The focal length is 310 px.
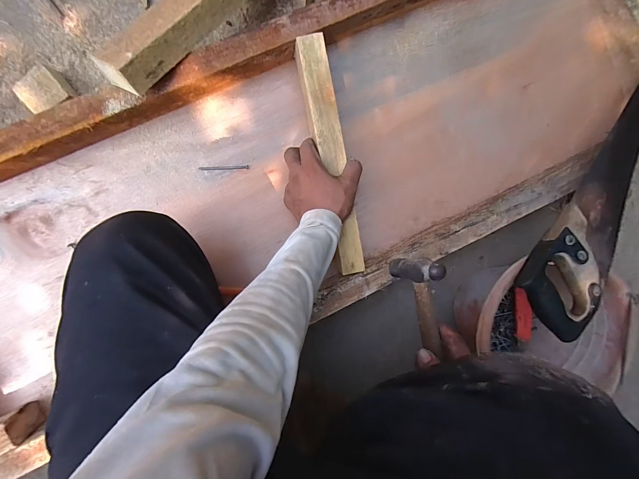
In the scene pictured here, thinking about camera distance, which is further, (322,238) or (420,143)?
(420,143)

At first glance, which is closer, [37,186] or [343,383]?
[37,186]

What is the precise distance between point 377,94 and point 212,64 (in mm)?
253

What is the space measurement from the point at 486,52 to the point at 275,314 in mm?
551

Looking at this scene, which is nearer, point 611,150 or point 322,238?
point 322,238

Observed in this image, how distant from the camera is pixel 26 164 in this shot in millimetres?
414

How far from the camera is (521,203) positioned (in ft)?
1.600

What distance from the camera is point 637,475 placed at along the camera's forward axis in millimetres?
171

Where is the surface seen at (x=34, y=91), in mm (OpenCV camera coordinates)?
(-413, -215, 444)

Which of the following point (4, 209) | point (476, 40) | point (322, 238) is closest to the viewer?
point (322, 238)

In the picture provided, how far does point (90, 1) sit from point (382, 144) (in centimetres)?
51.0

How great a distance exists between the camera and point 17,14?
0.466m

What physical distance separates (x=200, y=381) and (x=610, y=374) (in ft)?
2.003

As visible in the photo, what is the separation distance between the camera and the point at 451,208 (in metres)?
0.532

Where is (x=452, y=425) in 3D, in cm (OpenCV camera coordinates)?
(9.1, 12.6, 20.8)

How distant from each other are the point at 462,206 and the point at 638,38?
1.261ft

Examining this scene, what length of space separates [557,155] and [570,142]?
3.4 cm

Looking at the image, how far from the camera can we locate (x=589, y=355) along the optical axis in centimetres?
50.7

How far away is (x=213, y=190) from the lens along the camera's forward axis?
1.548ft

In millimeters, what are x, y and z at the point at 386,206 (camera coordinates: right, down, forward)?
(113, -55, 517)

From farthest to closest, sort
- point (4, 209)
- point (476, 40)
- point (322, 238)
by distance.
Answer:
point (476, 40)
point (4, 209)
point (322, 238)

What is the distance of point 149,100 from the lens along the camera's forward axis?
0.398 m

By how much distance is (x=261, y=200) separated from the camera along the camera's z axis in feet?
1.596
